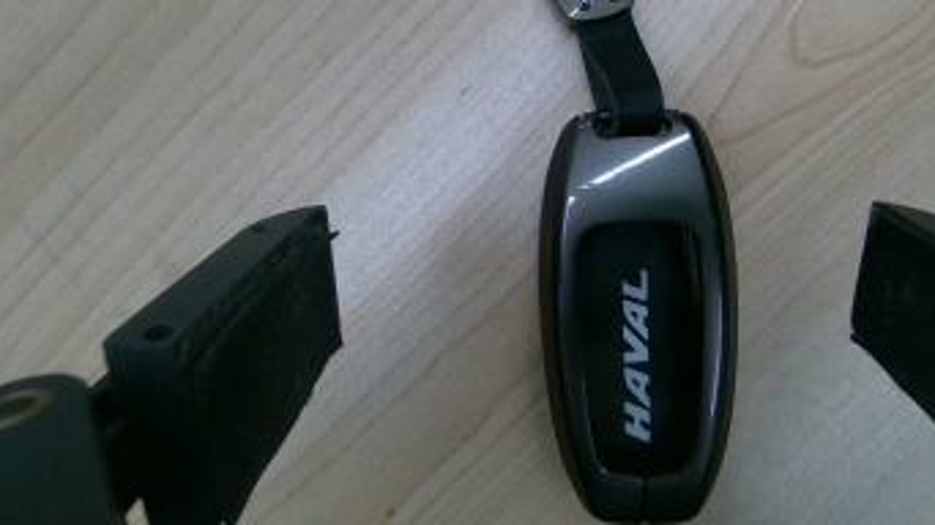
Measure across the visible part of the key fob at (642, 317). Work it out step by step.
Actual size ≈ 3.8 cm
Edge pixels: (542, 317), (734, 317)
Apparent size = 734 - 542 = 192 px
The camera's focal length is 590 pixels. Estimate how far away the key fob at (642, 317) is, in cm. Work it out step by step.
Depth = focal length × actual size / apparent size = 590 × 3.8 / 192 = 11.7 cm
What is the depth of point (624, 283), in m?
0.12
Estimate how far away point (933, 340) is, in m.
0.08
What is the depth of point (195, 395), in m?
0.06
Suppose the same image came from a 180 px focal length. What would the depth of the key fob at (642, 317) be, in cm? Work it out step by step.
Depth = focal length × actual size / apparent size = 180 × 3.8 / 192 = 3.6 cm
